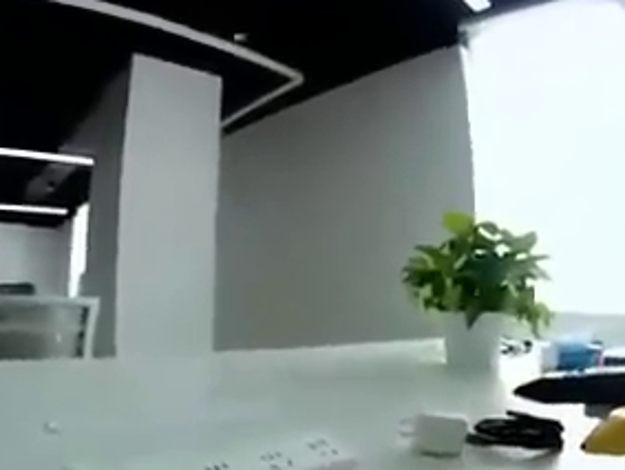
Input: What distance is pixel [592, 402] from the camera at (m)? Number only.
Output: 0.34
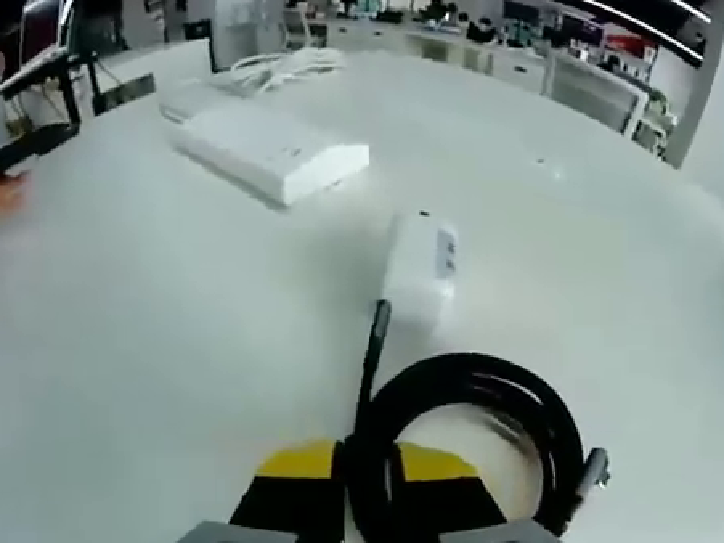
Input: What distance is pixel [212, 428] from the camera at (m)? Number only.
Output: 0.12
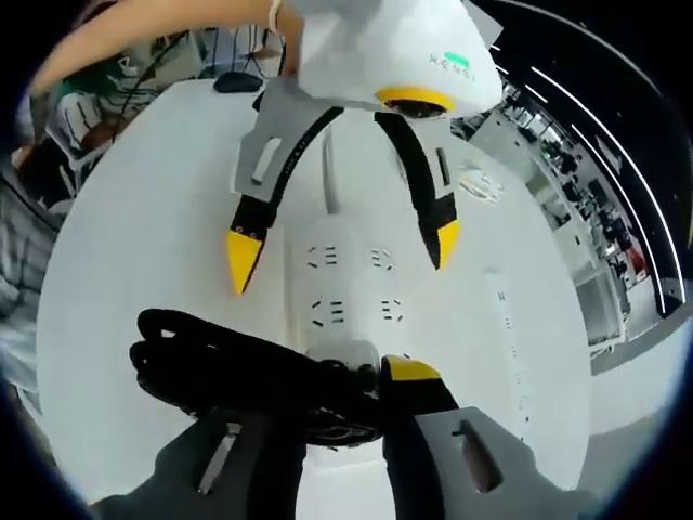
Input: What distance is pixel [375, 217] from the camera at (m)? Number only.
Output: 0.25
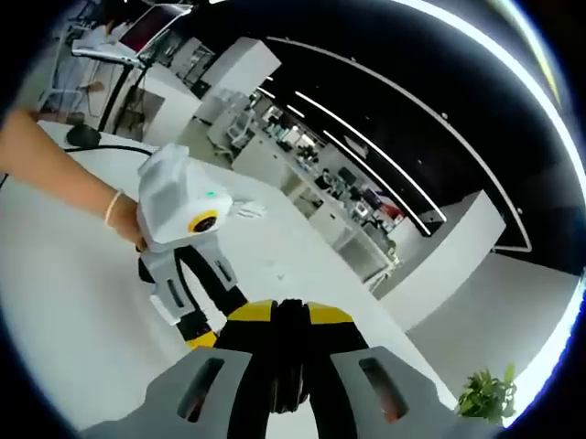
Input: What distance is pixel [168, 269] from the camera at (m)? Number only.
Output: 0.14
